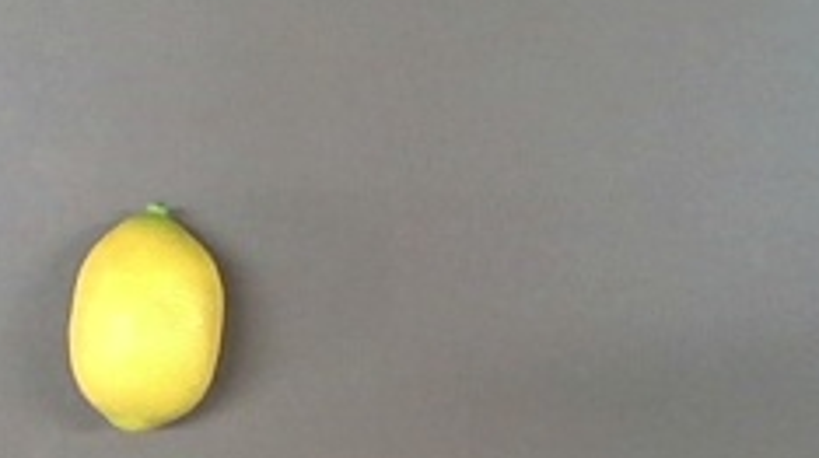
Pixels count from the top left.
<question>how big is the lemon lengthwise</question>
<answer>9.0cm</answer>
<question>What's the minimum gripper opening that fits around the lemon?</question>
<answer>6.0cm</answer>
